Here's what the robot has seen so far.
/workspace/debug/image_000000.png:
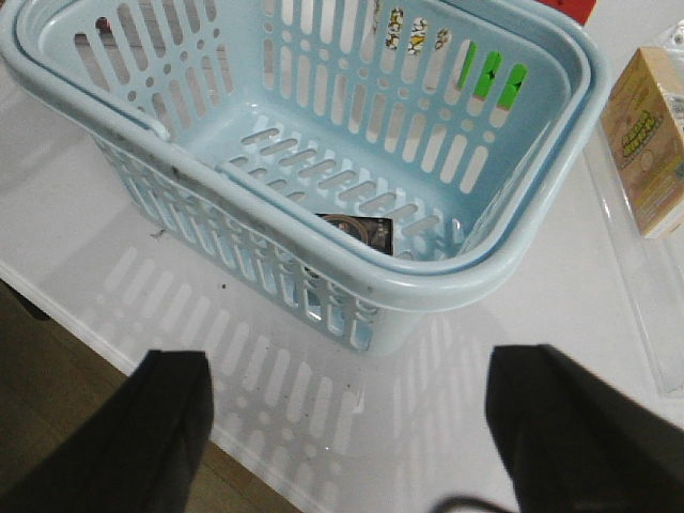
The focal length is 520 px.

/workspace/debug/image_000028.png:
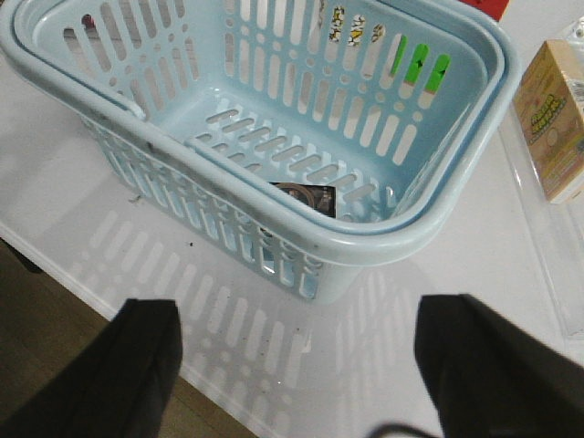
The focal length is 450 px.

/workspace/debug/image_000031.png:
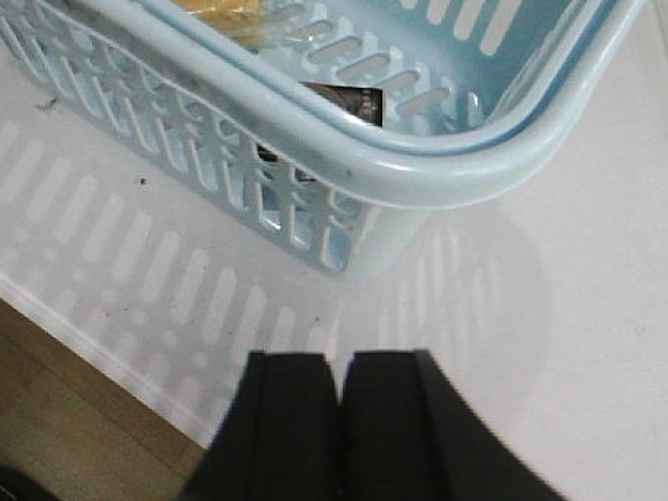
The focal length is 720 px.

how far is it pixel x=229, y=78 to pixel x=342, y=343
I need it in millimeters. 197
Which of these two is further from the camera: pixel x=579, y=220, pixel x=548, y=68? pixel x=579, y=220
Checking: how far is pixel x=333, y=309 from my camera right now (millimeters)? 389
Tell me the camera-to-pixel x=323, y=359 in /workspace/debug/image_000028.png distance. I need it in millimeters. 374
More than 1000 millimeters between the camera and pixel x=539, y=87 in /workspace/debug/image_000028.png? no
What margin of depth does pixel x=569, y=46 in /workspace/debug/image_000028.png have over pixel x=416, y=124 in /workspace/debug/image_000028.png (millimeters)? 74
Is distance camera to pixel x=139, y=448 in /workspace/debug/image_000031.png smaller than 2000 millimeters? yes
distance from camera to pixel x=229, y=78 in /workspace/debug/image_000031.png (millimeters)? 217
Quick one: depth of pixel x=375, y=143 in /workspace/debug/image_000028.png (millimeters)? 445
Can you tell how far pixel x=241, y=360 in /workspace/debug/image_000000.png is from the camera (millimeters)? 389
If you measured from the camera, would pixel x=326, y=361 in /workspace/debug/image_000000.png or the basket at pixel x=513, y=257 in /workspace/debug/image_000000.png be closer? basket at pixel x=513, y=257 in /workspace/debug/image_000000.png
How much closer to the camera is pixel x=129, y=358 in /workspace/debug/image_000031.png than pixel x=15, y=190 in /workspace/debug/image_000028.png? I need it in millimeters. 69
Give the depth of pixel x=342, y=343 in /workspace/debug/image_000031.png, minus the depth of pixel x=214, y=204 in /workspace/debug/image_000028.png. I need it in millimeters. 61
